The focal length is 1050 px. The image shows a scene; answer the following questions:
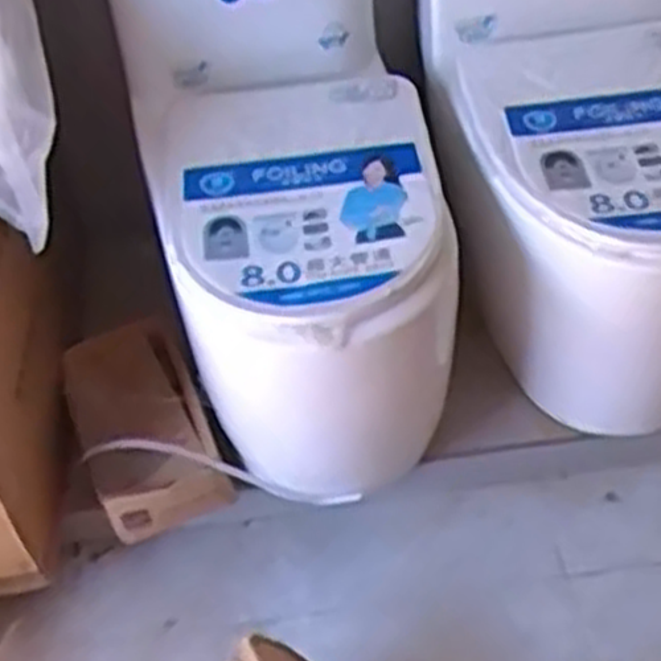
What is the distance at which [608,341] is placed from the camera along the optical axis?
1.403m

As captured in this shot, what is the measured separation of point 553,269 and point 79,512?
0.783 m

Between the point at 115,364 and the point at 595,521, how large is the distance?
30.09 inches

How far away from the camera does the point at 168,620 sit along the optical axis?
1511mm

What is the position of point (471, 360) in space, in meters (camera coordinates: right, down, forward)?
(0.204, 0.043, 1.526)

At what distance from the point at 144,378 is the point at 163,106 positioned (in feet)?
1.369

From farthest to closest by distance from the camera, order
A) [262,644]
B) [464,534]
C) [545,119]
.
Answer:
[464,534], [545,119], [262,644]

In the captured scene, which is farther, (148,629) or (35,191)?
(148,629)

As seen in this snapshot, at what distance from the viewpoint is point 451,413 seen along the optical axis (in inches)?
61.39

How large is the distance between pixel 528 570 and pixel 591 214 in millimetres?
545

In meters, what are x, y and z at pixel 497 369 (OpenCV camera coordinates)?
(0.245, 0.057, 1.542)

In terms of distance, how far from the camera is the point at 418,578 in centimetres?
154.4

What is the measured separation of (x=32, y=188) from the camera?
1.287 meters

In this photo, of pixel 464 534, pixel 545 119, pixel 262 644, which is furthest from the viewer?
pixel 464 534

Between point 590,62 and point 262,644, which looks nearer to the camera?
point 262,644

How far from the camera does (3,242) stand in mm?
1354

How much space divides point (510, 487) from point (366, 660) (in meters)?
0.341

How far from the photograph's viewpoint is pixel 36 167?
1.309m

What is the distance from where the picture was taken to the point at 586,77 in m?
1.444

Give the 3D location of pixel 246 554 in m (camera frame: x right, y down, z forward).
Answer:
(-0.123, 0.329, 1.561)

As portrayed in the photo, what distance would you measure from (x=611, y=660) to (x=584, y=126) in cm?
74.9

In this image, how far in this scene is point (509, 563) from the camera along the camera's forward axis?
5.034ft
